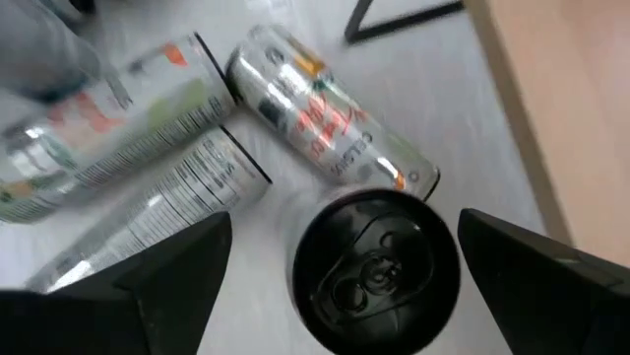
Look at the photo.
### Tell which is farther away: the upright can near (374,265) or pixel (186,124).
Pixel (186,124) lies farther out.

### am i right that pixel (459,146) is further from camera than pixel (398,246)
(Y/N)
Y.

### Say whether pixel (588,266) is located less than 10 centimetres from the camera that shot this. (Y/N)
Y.

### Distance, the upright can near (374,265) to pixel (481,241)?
Straight line: 3.3 centimetres.

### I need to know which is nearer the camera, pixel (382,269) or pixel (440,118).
Pixel (382,269) is nearer the lens.

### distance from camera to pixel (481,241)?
About 9.3 centimetres from the camera.

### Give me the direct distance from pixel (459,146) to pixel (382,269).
Best guess: 21.0 centimetres.

